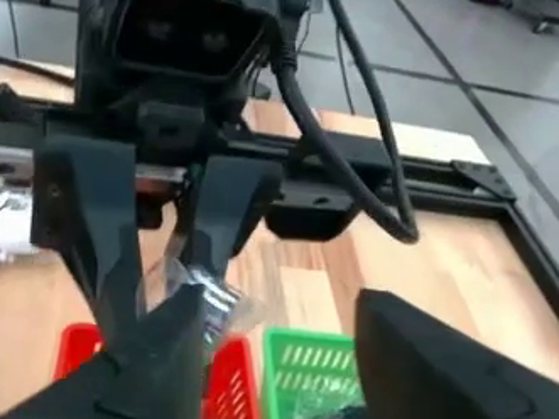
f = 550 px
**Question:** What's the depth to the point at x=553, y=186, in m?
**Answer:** 2.710

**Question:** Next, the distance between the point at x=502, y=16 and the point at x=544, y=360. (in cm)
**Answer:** 480.0

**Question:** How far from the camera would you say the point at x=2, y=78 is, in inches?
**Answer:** 22.1

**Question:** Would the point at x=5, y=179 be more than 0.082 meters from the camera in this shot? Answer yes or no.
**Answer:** Yes.

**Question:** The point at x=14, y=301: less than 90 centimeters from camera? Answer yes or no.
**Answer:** Yes.

